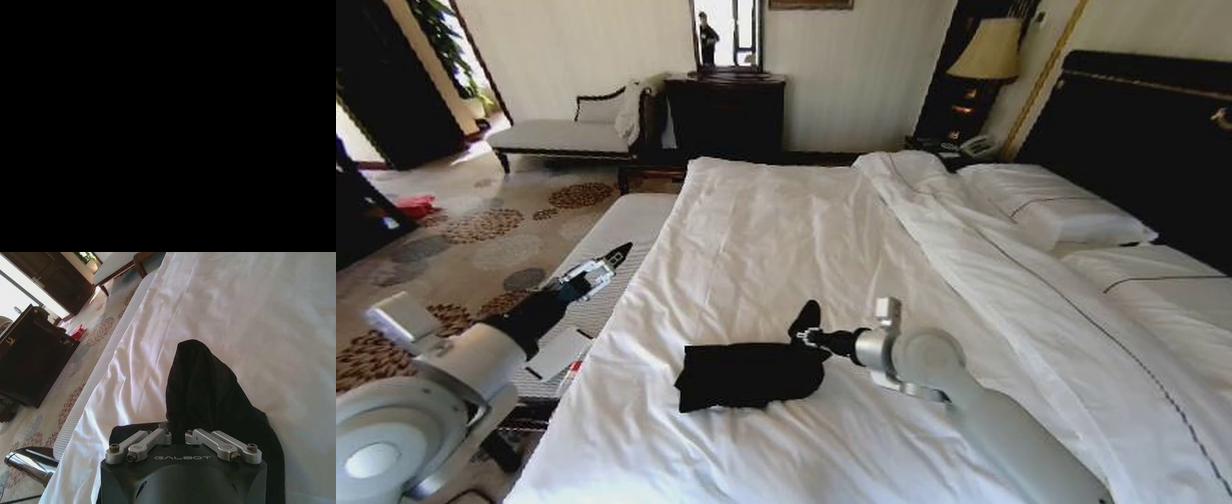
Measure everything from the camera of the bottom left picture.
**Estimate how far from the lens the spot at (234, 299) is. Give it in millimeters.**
509mm

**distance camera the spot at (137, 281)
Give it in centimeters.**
314.2cm

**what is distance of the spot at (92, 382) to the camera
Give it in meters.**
1.126m

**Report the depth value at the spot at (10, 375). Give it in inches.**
100.6in

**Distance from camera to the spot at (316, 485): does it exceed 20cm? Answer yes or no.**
yes

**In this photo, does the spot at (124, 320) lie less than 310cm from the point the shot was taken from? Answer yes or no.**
yes

